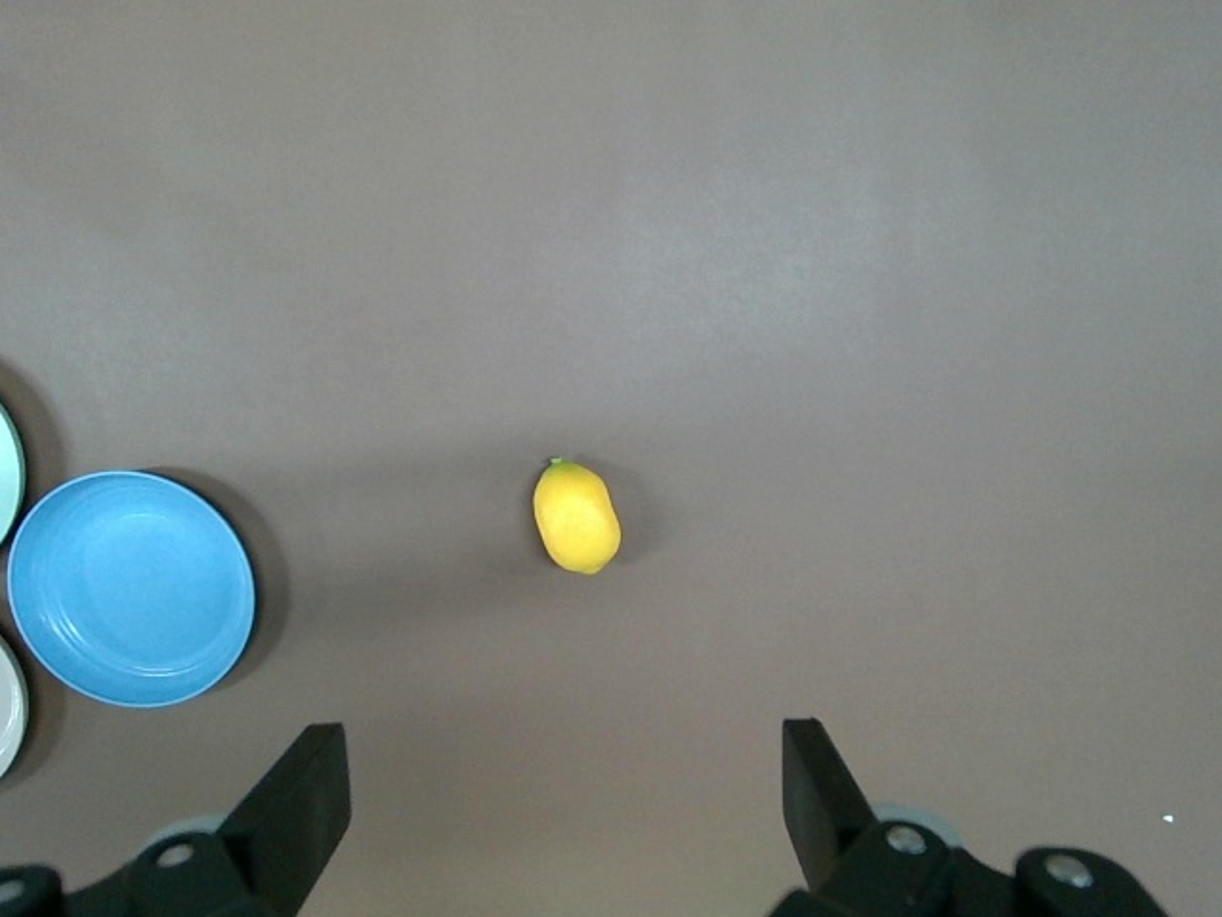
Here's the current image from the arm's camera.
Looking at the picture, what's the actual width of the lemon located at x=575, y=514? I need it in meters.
About 0.057 m, judging by the image.
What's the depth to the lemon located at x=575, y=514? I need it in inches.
The camera is 21.6 in from the lemon located at x=575, y=514.
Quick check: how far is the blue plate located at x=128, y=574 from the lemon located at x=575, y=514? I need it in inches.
Just about 15.1 in.
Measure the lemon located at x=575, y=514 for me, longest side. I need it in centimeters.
It's about 9.1 cm long.
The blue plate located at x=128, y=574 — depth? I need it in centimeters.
Roughly 61.0 cm from the viewpoint.
